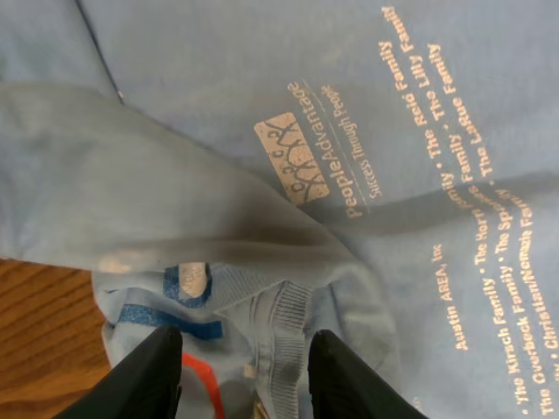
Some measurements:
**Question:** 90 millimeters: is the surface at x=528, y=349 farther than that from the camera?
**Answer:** yes

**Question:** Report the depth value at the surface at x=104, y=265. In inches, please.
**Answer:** roughly 6.0 inches

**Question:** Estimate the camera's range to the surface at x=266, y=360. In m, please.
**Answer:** roughly 0.160 meters

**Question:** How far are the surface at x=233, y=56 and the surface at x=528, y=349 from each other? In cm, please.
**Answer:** roughly 18.1 centimeters

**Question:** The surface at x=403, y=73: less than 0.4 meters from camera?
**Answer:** yes

